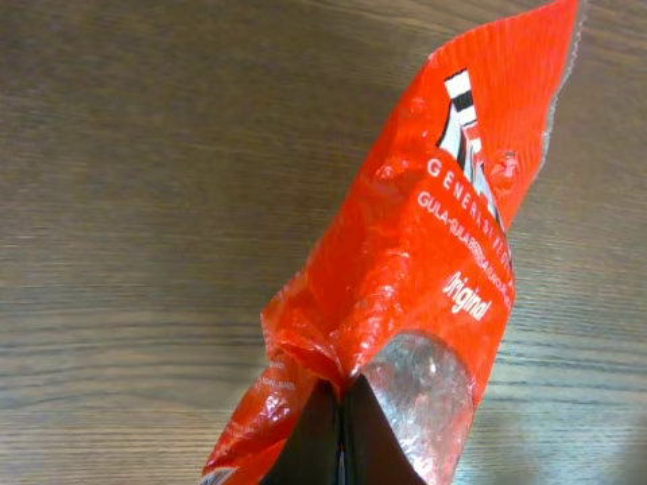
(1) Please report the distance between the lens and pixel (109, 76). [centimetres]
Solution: 17 cm.
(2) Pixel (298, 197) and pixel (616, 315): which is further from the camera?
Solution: Pixel (616, 315).
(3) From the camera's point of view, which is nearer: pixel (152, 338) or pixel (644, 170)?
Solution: Pixel (152, 338).
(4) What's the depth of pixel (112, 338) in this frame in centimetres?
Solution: 18 cm.
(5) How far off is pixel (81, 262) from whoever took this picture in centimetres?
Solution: 17 cm.
